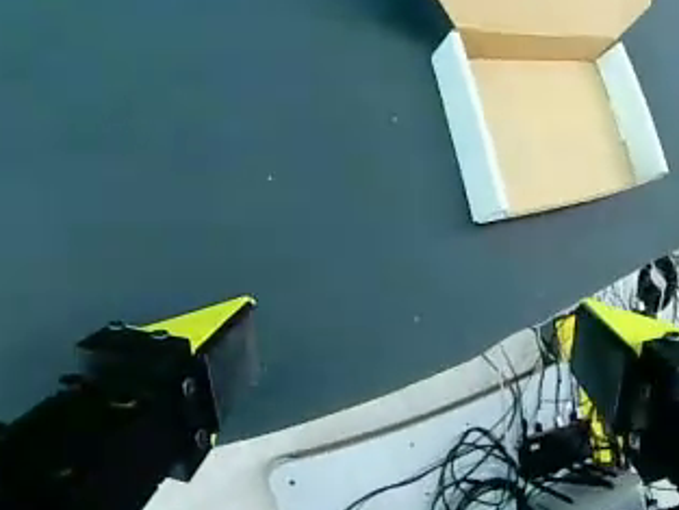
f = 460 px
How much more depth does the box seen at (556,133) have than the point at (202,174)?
0.062 meters, approximately.
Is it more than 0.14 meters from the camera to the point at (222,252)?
Yes.
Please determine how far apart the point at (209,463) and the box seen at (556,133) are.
I'd say 0.992 meters.
